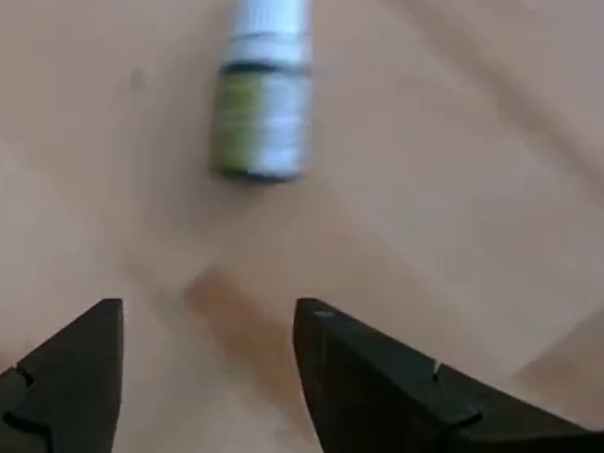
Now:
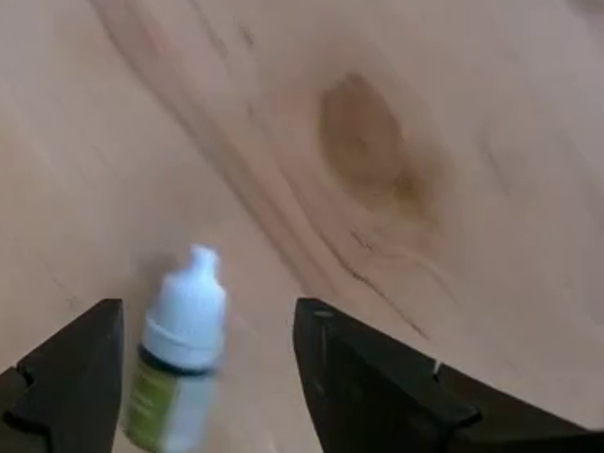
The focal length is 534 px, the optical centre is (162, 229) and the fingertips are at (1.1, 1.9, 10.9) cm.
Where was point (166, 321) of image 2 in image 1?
[243, 23]
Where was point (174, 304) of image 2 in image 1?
[250, 1]
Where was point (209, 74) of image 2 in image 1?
out of view
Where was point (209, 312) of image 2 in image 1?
[289, 6]
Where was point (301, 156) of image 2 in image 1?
out of view
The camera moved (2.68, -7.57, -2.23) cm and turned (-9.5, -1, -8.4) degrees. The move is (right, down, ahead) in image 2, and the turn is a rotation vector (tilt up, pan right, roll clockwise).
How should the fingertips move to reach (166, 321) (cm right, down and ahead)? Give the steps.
In image 1: (243, 23)
Lens distortion: small
With the camera's turn undone = (243, 23) rotated by (9.5, 1, 8.4) degrees = (298, -71)
Shift in y = -71 − 321 = -392 px
Pixels from centre = -71 − 229 = -300 px
Depth = (focal length × move down − pixels from centre × move ahead) ÷ shift = (534 × (-7.57) − (-300) × (-2.23)) ÷ (-392) = (-4042.38 − 669) ÷ (-392) = -4711.38 ÷ (-392) = 12.0 cm
Right of the camera = (x − centre x) × depth ÷ focal length = (166 − 162) × 12.0 ÷ 534 = 0.1 cm
Down from the camera = (y − centre y) × depth ÷ focal length = (321 − 229) × 12.0 ÷ 534 = 2.1 cm
Offset = (right, down, depth) − fingertips = (0.1, 2.1, 12.0) − (1.1, 1.9, 10.9) = (-1.0, 0.2, 1.1) cm
Would the fingertips close on that exact spot? maybe
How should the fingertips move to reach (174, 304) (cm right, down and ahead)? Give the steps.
In image 1: (250, 1)
Lens distortion: small
With the camera's turn undone = (250, 1) rotated by (9.5, 1, 8.4) degrees = (310, -95)
Shift in y = -95 − 304 = -399 px
Pixels from centre = -95 − 229 = -324 px
Depth = (focal length × move down − pixels from centre × move ahead) ÷ shift = (534 × (-7.57) − (-324) × (-2.23)) ÷ (-399) = (-4042.38 − 722.52) ÷ (-399) = -4764.9 ÷ (-399) = 11.9 cm
Right of the camera = (x − centre x) × depth ÷ focal length = (174 − 162) × 11.9 ÷ 534 = 0.3 cm
Down from the camera = (y − centre y) × depth ÷ focal length = (304 − 229) × 11.9 ÷ 534 = 1.7 cm
Offset = (right, down, depth) − fingertips = (0.3, 1.7, 11.9) − (1.1, 1.9, 10.9) = (-0.8, -0.2, 1.0) cm
Would the fingertips close on that exact spot? maybe
